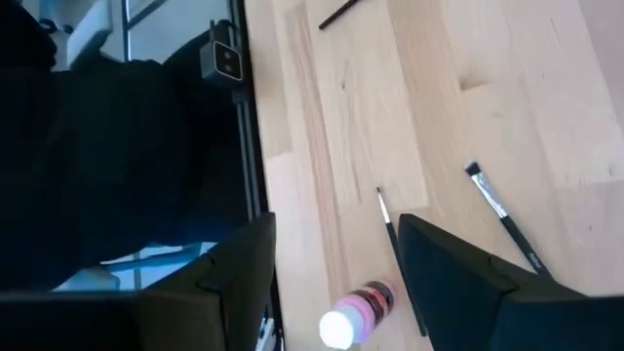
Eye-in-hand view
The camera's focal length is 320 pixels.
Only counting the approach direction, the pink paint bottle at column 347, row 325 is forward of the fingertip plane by 7 cm.
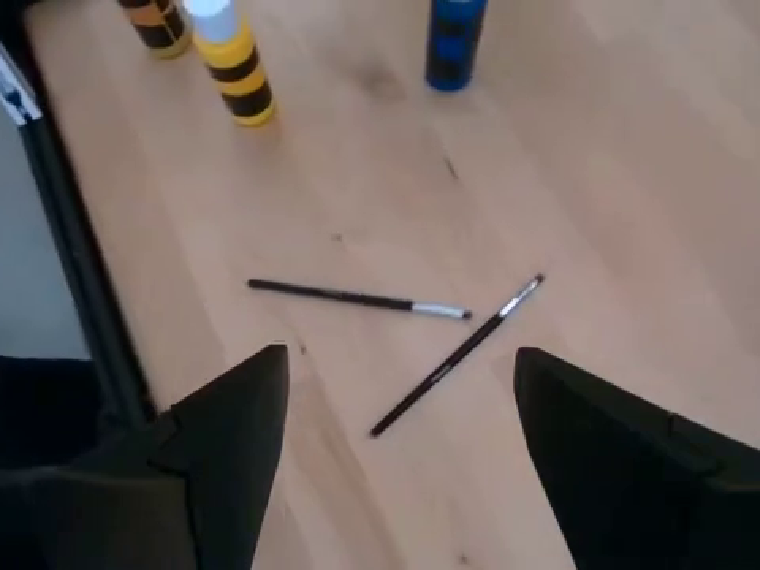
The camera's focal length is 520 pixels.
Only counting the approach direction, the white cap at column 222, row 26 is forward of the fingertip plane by 22 cm.
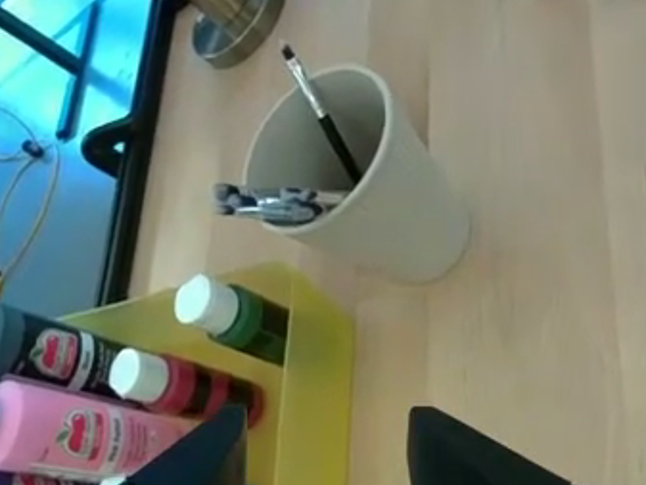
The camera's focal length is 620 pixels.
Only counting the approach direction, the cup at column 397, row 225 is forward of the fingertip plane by 19 cm.
